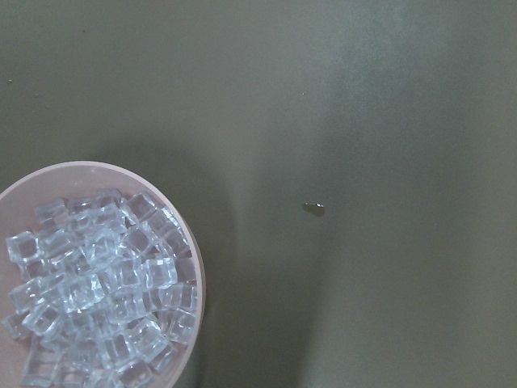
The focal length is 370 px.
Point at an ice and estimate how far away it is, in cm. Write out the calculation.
Pixel: (22, 246)
Opposite edges: (7, 250), (37, 244)
Span in pixels = sqrt((37 - 7)^2 + (250 - 244)^2) = 31 px
Real span: about 2.5 cm
Depth = focal length * real span / span in pixels = 370 * 2.5 / 31 = 29.8 cm
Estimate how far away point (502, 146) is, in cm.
33.7
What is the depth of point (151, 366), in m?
0.303
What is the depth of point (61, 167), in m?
0.292
